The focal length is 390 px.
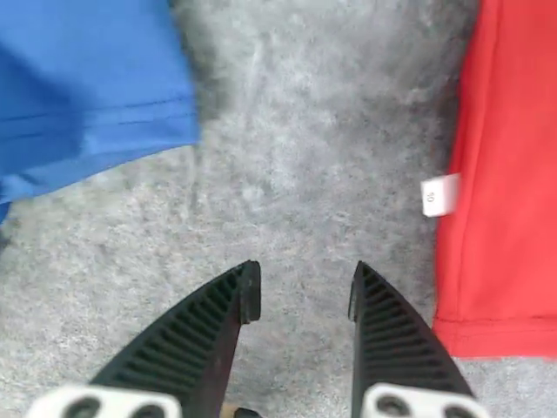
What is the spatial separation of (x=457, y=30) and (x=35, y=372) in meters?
0.279

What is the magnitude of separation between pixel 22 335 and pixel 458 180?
236mm

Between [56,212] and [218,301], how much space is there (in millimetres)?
118

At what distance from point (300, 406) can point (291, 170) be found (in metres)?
0.145

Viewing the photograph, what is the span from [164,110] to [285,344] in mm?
139

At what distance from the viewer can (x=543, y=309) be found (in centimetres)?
17.2

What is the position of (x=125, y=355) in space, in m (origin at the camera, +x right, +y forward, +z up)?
(-0.035, 0.086, -0.032)

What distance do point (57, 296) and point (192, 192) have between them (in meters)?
0.096

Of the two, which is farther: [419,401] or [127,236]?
[127,236]

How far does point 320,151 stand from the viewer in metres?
0.173

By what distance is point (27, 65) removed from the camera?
0.401ft

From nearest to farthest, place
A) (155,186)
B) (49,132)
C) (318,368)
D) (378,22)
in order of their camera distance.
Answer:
(49,132) → (378,22) → (155,186) → (318,368)

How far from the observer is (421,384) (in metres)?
0.080

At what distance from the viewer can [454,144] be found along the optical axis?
0.171 metres

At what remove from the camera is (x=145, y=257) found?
196 mm

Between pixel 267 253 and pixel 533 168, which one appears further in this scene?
pixel 267 253

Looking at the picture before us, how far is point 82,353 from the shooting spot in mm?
221

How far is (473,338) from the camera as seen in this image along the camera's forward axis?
6.81 inches

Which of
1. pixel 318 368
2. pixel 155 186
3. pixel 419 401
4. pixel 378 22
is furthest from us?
pixel 318 368

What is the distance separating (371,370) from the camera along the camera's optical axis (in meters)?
0.084

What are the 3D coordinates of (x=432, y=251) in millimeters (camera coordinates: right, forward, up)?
(71, 192, -20)

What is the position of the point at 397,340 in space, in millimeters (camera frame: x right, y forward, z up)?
(26, 94, -31)

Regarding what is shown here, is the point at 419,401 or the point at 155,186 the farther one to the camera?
the point at 155,186
